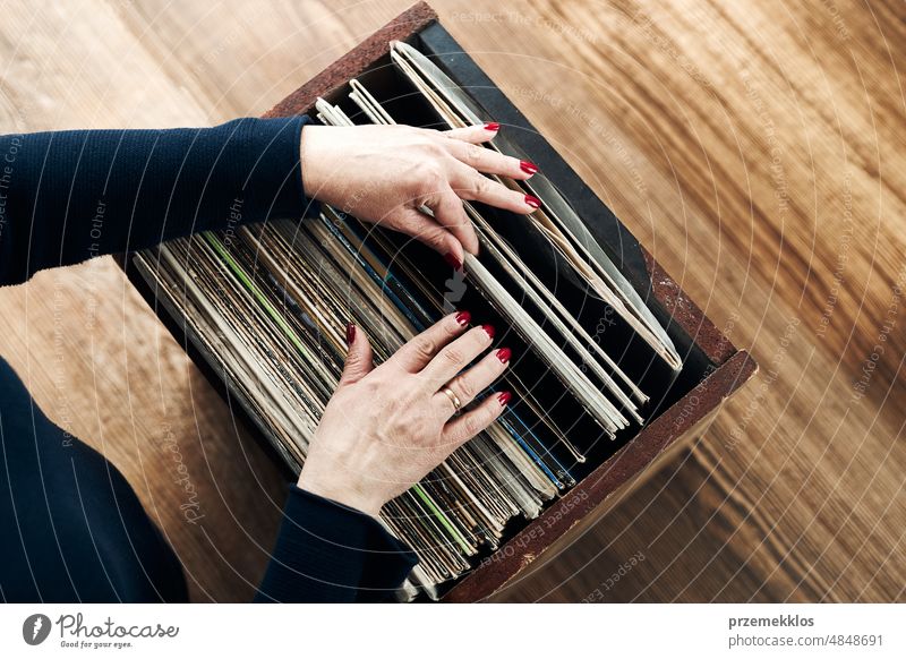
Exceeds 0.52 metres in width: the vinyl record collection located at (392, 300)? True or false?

False.

